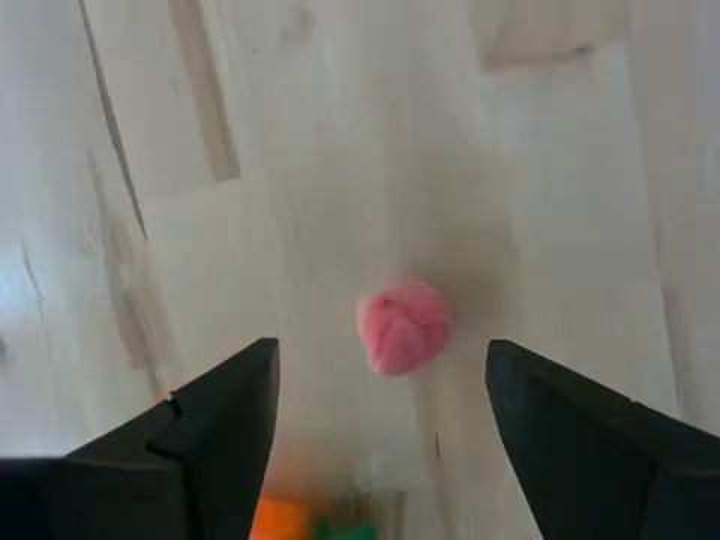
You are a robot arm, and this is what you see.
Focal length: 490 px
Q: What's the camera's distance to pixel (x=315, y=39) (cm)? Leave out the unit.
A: 16.2
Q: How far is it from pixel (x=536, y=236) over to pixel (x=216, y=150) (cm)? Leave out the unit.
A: 11.4
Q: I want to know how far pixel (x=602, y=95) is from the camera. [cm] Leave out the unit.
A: 14.7
